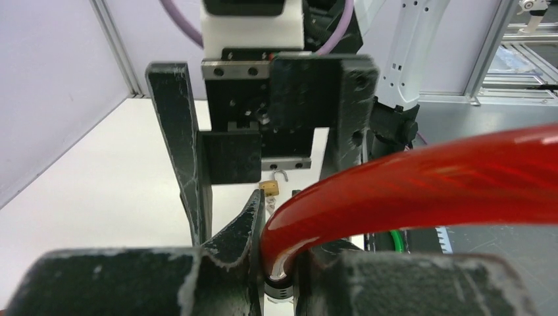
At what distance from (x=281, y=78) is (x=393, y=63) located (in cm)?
36.3

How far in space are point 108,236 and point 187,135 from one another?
1.488ft

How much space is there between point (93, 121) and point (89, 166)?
21.4cm

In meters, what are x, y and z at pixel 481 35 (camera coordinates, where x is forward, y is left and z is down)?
(0.687, -0.484, -0.301)

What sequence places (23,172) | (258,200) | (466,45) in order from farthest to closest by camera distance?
(466,45)
(23,172)
(258,200)

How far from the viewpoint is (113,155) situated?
67.1cm

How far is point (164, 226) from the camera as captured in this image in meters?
0.51

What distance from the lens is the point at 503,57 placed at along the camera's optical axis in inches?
36.92

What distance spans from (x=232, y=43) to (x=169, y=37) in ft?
2.56

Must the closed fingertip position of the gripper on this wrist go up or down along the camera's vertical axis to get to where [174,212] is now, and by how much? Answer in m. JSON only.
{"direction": "down", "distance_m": 0.082}

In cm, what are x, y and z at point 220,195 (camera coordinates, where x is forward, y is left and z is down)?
(55.7, 12.3, 7.1)

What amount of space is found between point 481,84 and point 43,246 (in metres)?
1.04

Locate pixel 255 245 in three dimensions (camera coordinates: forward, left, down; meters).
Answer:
(0.086, 0.008, 0.026)

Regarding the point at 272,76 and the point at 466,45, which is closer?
the point at 272,76

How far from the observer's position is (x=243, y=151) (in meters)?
0.19

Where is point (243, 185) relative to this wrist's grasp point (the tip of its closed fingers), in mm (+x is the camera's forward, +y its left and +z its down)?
(422, 79, 35)

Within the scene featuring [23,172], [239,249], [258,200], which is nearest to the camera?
[239,249]

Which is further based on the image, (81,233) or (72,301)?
(81,233)

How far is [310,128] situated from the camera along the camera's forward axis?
0.615 ft

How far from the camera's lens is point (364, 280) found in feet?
0.11

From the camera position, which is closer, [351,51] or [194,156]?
[194,156]

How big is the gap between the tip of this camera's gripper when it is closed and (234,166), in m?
0.06

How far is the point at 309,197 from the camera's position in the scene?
67mm

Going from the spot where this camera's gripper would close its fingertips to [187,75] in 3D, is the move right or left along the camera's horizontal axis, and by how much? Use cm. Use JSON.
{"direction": "left", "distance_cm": 4.9}

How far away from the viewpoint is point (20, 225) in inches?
20.80

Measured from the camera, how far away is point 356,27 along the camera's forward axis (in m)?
0.28

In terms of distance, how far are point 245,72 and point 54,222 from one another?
572 millimetres
